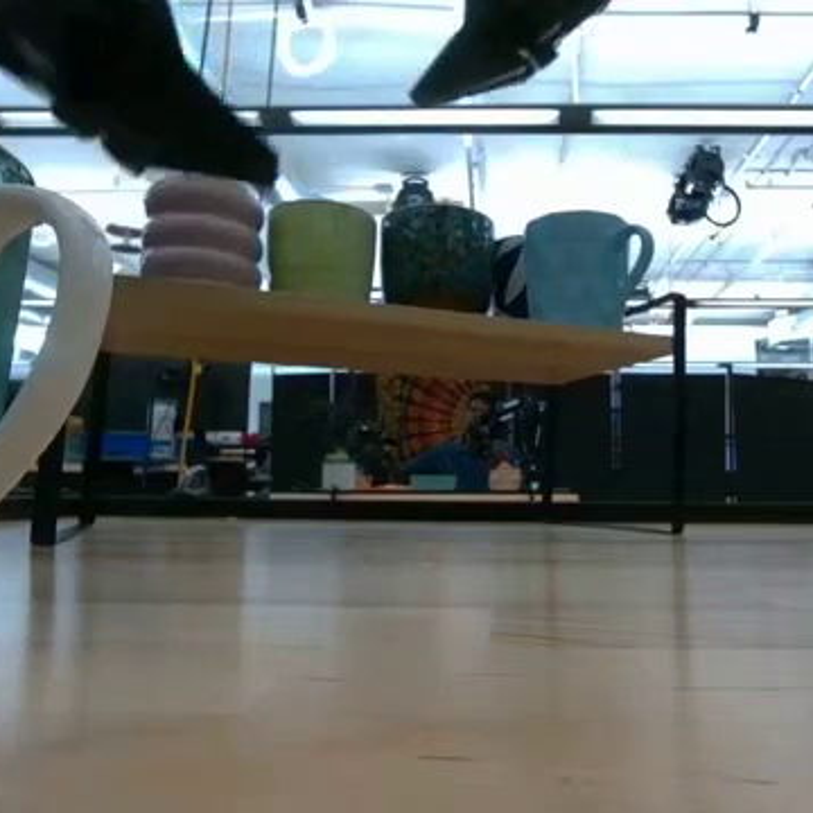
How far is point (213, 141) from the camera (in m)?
0.342
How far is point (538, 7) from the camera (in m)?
0.403
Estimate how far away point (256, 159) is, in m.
0.352
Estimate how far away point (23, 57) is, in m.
0.281
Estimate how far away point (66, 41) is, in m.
0.322
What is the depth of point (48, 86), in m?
0.328
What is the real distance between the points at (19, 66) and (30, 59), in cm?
6.8
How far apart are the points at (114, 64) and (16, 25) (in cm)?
4.8
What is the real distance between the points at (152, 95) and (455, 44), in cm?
21.1
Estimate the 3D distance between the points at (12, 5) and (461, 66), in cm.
27.5
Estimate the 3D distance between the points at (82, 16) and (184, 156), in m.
0.094
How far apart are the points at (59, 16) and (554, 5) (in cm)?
24.8
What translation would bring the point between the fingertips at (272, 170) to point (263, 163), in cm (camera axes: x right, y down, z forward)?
0.1, 0.3, -1.9
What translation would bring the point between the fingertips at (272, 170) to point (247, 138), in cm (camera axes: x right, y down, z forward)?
-0.4, -0.7, -2.5
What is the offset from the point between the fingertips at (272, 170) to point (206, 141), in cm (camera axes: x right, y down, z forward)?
-2.0, -0.3, -3.3
